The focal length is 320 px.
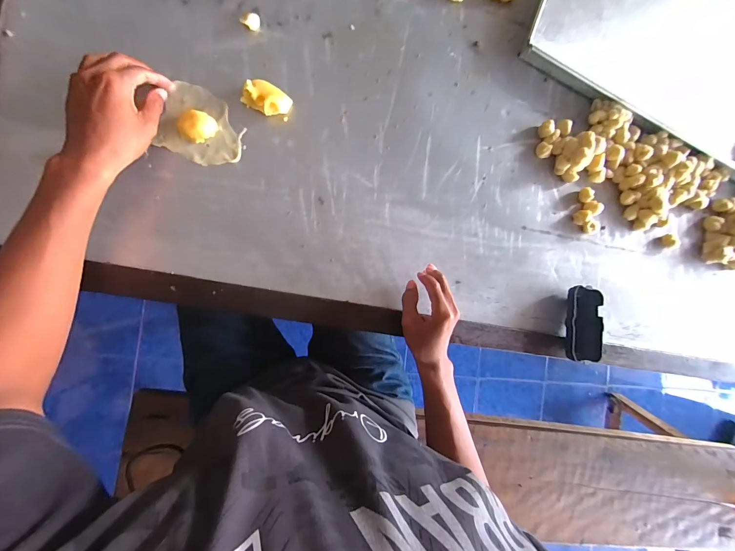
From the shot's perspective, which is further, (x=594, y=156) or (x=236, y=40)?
(x=594, y=156)

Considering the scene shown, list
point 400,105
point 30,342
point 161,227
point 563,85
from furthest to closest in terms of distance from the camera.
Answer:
point 563,85, point 400,105, point 161,227, point 30,342

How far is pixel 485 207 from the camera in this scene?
0.473 m

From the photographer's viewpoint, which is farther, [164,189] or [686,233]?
[686,233]

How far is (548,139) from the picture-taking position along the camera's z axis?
479mm

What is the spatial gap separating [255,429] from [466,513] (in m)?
0.176

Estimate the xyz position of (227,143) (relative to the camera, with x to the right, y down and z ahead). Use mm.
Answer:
(-179, -169, 407)

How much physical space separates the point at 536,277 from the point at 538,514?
65.0 cm

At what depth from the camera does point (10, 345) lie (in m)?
0.279

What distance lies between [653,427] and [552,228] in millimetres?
1112

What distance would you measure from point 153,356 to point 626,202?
1.323 metres

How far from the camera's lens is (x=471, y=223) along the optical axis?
471 millimetres

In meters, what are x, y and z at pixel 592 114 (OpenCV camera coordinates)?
(0.353, -0.253, 0.500)

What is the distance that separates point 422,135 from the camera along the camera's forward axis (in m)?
0.453

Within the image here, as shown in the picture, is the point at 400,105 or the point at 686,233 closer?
the point at 400,105

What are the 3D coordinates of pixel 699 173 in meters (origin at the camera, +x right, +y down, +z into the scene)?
(0.528, -0.163, 0.507)

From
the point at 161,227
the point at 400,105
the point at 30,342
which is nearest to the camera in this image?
the point at 30,342

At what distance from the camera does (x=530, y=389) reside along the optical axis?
51.11 inches

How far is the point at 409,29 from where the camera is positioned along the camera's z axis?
449 millimetres

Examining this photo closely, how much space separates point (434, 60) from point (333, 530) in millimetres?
542

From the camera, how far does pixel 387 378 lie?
52.5 centimetres

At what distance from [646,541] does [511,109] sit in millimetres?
1087

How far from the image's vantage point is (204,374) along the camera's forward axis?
530mm
